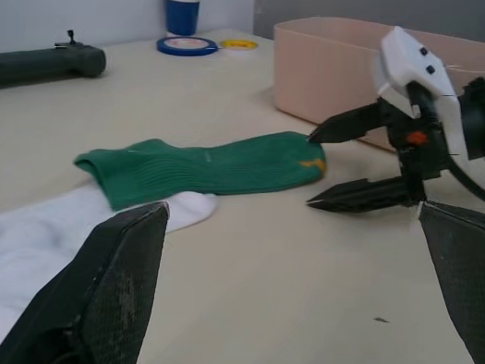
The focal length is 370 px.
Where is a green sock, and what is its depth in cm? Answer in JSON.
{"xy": [149, 171], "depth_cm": 29.5}
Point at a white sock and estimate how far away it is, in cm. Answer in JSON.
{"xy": [18, 248], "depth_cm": 21.9}
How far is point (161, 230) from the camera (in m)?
0.097
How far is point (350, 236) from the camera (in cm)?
26.1
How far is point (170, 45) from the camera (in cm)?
69.1
